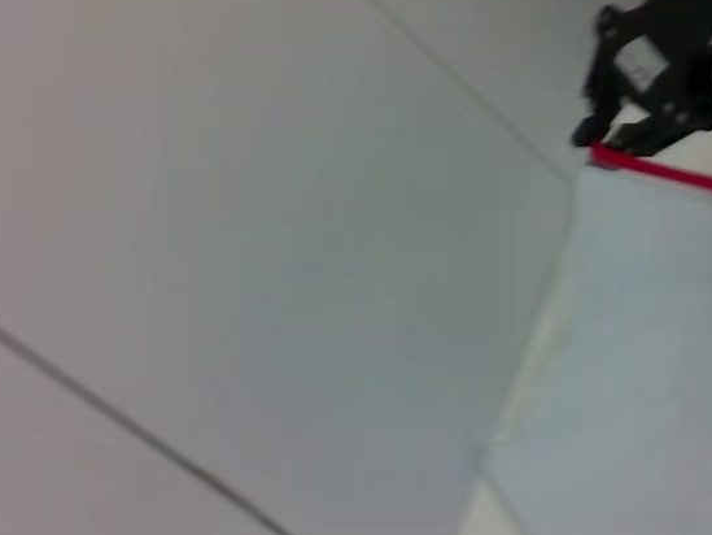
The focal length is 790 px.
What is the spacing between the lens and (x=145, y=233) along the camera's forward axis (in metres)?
0.467

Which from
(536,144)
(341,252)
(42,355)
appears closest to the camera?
(42,355)

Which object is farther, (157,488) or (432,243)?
(432,243)

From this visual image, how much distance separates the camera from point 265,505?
18.23 inches

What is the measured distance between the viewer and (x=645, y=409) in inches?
17.82

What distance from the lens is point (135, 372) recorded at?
44.2 cm

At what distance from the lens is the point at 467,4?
0.714 metres

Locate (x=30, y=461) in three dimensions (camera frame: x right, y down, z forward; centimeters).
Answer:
(-16.3, 9.7, 39.8)

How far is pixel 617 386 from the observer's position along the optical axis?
1.613 feet

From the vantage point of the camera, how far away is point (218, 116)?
1.705 feet

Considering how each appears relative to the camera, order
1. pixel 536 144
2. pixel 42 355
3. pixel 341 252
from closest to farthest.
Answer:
1. pixel 42 355
2. pixel 341 252
3. pixel 536 144

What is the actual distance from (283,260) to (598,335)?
22.6 centimetres

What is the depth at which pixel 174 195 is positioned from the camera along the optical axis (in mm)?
484

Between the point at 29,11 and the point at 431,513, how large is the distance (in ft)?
1.320

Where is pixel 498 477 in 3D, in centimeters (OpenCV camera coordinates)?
(9.8, 14.4, 54.2)

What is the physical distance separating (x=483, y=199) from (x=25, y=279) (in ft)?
1.240

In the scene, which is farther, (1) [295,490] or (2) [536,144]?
(2) [536,144]

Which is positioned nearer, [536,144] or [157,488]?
[157,488]

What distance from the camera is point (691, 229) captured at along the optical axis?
21.16 inches

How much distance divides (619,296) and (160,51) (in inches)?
13.95

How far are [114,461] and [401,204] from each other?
0.287m

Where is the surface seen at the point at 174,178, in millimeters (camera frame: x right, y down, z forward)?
(-112, -55, 487)

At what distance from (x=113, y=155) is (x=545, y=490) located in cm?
33.0
